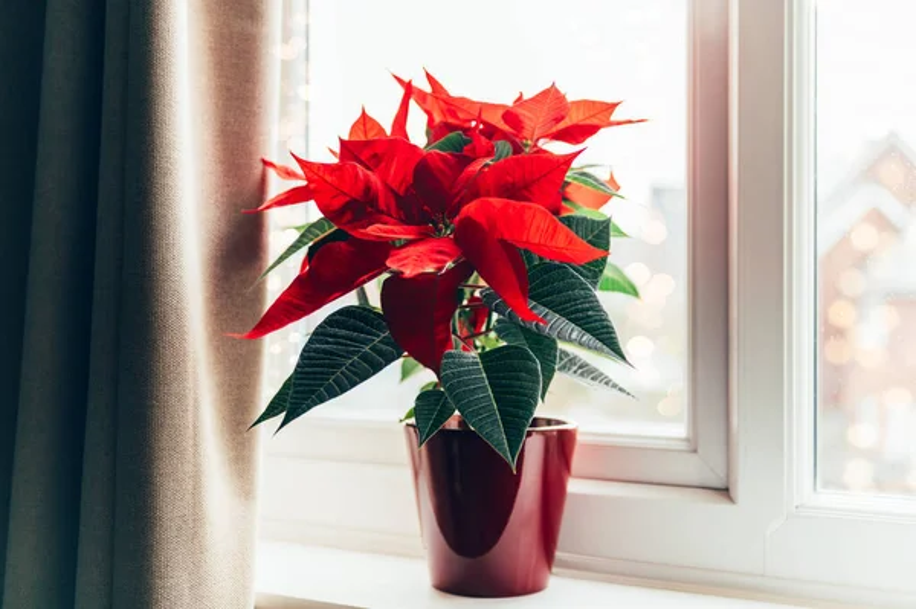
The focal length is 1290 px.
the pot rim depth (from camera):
103 cm.
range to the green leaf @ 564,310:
94 cm.
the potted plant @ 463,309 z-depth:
104 cm.
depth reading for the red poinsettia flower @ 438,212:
96 cm.
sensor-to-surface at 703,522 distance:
112 cm.
